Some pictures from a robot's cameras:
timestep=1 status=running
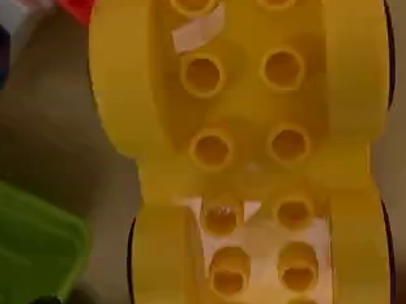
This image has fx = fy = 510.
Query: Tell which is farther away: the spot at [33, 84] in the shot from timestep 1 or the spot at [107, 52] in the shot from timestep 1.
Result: spot at [33, 84] in the shot from timestep 1
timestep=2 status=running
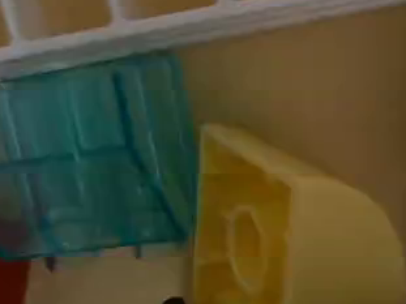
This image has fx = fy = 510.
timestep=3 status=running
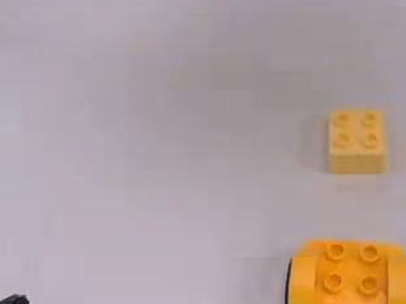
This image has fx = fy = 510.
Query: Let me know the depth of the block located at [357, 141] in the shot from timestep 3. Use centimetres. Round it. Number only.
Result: 29
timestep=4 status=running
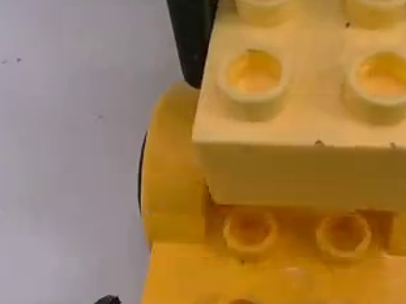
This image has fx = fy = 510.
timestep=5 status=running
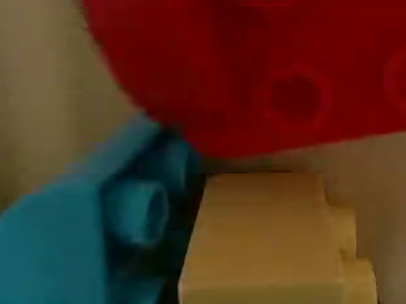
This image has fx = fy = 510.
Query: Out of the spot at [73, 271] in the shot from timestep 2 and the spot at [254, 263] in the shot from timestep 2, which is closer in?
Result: spot at [254, 263] in the shot from timestep 2
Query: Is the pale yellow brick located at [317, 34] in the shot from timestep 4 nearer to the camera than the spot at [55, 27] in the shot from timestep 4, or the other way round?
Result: pale yellow brick located at [317, 34] in the shot from timestep 4
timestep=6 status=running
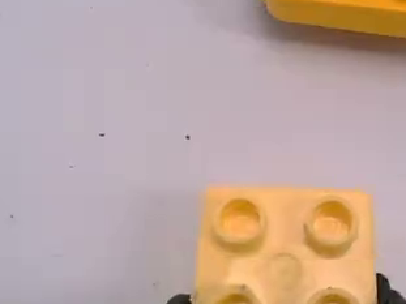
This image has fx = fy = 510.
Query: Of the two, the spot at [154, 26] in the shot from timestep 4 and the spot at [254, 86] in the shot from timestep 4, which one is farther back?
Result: spot at [154, 26] in the shot from timestep 4
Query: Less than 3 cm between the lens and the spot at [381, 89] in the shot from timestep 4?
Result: No.
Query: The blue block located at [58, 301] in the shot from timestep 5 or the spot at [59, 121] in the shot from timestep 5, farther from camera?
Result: spot at [59, 121] in the shot from timestep 5
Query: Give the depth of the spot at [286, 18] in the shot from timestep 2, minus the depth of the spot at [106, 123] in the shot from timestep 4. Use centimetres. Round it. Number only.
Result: -5
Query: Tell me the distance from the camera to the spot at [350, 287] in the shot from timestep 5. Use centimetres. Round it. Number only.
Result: 7
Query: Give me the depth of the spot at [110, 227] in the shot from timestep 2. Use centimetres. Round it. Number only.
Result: 9
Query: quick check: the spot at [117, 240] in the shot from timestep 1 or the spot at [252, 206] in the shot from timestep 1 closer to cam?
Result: spot at [252, 206] in the shot from timestep 1
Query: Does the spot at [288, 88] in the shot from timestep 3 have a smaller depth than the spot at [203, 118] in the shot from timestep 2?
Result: No.
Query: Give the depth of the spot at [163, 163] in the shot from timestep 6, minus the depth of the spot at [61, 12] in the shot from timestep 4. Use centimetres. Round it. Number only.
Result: -3
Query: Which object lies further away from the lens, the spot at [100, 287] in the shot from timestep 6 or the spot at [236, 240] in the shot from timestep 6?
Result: spot at [100, 287] in the shot from timestep 6
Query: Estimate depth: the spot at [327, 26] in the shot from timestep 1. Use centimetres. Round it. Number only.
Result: 9
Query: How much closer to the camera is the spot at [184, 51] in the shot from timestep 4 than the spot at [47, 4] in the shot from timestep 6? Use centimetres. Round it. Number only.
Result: 8
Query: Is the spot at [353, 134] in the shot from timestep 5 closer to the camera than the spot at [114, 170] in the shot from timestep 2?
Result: Yes.
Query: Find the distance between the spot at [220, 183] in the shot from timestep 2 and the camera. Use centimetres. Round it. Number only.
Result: 9
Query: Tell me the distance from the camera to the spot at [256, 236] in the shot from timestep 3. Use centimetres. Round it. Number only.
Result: 28
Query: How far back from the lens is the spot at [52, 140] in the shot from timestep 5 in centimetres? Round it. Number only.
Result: 11
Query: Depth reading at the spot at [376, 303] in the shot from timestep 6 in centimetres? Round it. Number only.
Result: 8
